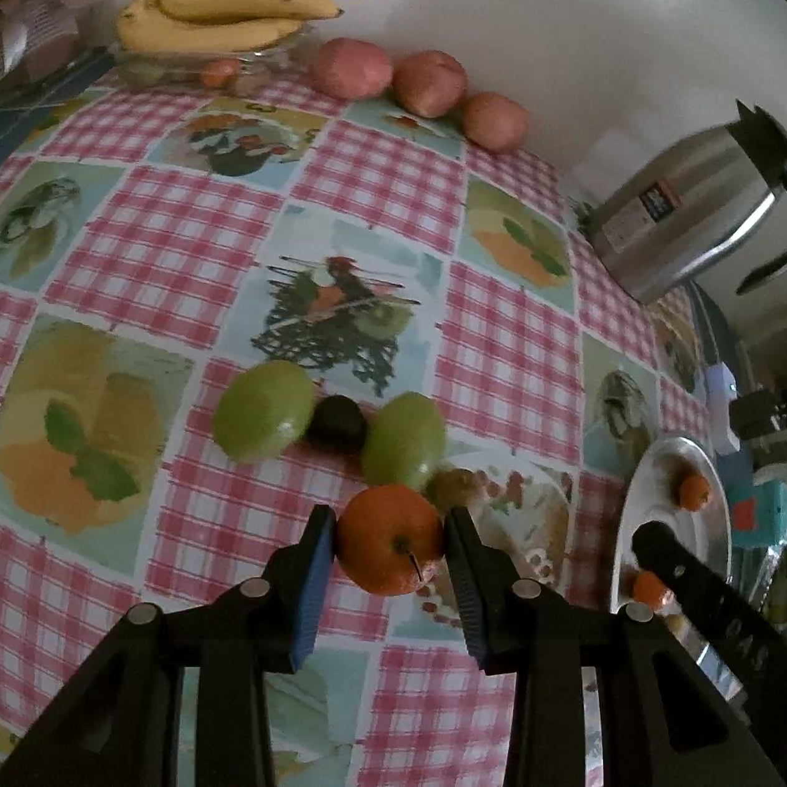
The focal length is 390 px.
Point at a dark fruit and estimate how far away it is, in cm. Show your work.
Pixel: (339, 427)
Edge pixels: (330, 451), (350, 399)
Apparent size = √((350 - 330)² + (451 - 399)²) = 56 px
Real size ≈ 2.7 cm
Depth = focal length · real size / apparent size = 390 · 2.7 / 56 = 18.8 cm
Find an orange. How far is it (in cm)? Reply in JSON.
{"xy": [387, 528], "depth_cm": 11.2}
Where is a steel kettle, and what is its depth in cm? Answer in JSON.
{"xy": [676, 235], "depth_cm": 26.1}
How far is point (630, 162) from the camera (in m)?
0.337
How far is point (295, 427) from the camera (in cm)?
16.5
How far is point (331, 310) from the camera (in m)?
0.217
